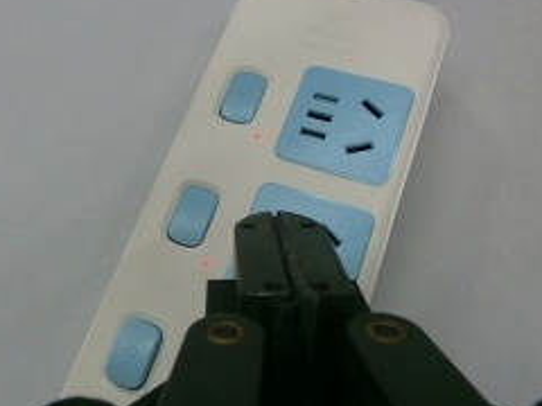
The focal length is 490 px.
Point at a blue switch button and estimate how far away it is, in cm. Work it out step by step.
Pixel: (134, 352)
Edge pixels: (120, 384), (147, 322)
Apparent span = √((147 - 120)² + (384 - 322)²) = 68 px
Actual span ≈ 1.8 cm
Distance = focal length · actual span / apparent span = 490 · 1.8 / 68 = 13.0 cm
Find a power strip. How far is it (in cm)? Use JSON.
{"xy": [296, 143], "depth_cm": 14.8}
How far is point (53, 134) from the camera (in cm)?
19.8
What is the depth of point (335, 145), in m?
0.146
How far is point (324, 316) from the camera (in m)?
0.076
